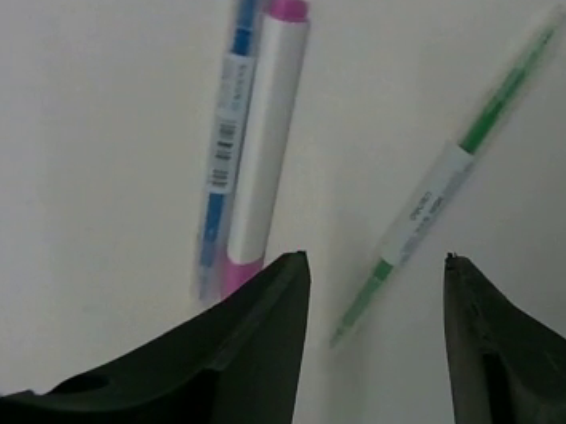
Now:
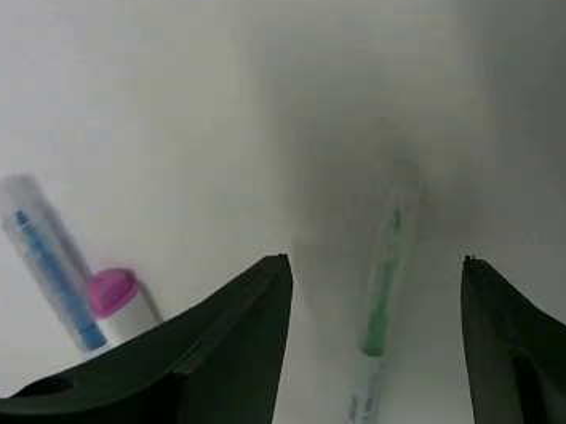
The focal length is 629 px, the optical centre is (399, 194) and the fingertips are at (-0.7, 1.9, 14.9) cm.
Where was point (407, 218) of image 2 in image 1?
[553, 35]
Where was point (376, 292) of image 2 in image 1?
[496, 94]
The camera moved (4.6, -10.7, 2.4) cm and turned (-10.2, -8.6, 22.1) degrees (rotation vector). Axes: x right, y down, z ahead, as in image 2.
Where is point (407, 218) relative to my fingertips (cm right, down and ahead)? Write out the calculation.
Same point in image 1: (553, 35)
Lens distortion: small
With the camera's turn undone = (553, 35) rotated by (10.2, 8.6, -22.1) degrees = (567, -171)
Shift in y = -171 - 218 = -389 px
Pixels from centre = -171 - 194 = -365 px
Depth = (focal length × move down - pixels from centre × move ahead) / shift = (629 × (-10.7) - (-365) × 2.4) / (-389) = (-6730.3 - (-876)) / (-389) = -5854.3 / (-389) = 15.0 cm
Right of the camera = (x - centre x) × depth / focal length = (407 - 399) × 15.0 / 629 = 0.2 cm
Down from the camera = (y - centre y) × depth / focal length = (218 - 194) × 15.0 / 629 = 0.6 cm
From the fingertips = (right, down, depth) - fingertips = (0.2, 0.6, 15.0) - (-0.7, 1.9, 14.9) = (0.9, -1.3, 0.1) cm
Between the fingers? maybe
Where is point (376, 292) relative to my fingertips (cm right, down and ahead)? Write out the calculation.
Same point in image 1: (496, 94)
Lens distortion: small
With the camera's turn undone = (496, 94) rotated by (10.2, 8.6, -22.1) degrees = (529, -79)
Shift in y = -79 - 292 = -371 px
Pixels from centre = -79 - 194 = -273 px
Depth = (focal length × move down - pixels from centre × move ahead) / shift = (629 × (-10.7) - (-273) × 2.4) / (-371) = (-6730.3 - (-655.2)) / (-371) = -6075.1 / (-371) = 16.4 cm
Right of the camera = (x - centre x) × depth / focal length = (376 - 399) × 16.4 / 629 = -0.6 cm
Down from the camera = (y - centre y) × depth / focal length = (292 - 194) × 16.4 / 629 = 2.6 cm
From the fingertips = (right, down, depth) - fingertips = (-0.6, 2.6, 16.4) - (-0.7, 1.9, 14.9) = (0.1, 0.7, 1.5) cm
Between the fingers? maybe
